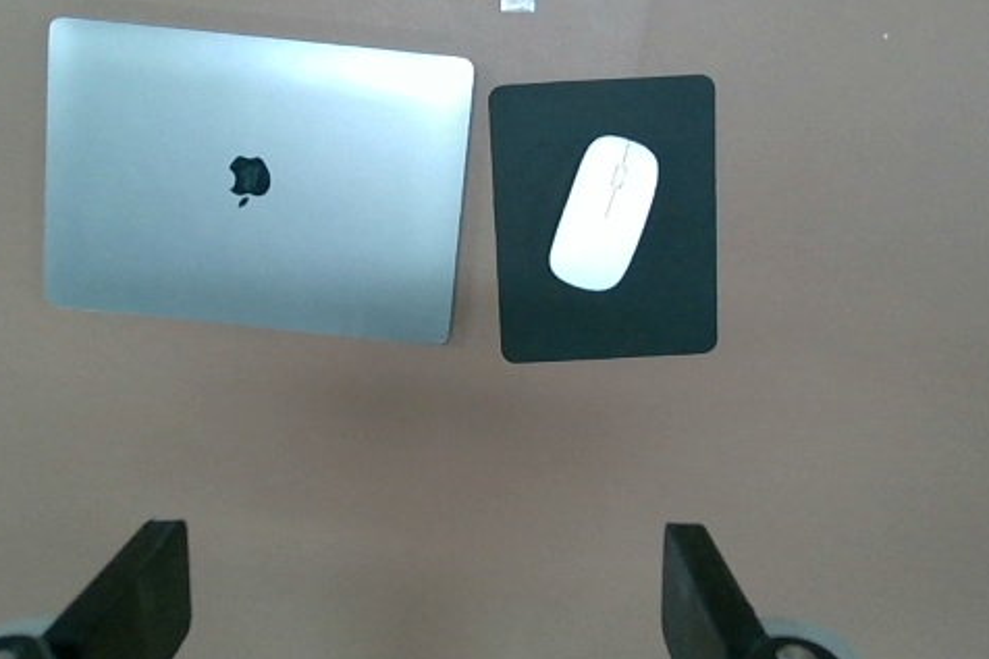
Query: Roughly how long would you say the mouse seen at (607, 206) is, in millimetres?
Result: The estimate for the length of the mouse seen at (607, 206) is 114 mm.
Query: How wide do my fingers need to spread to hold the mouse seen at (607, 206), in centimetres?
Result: The physical width of the mouse seen at (607, 206) comes out to 5.8 cm.
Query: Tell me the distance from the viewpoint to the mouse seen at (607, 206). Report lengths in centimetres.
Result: Relative to the camera, the mouse seen at (607, 206) sits at a depth of 59.0 cm.
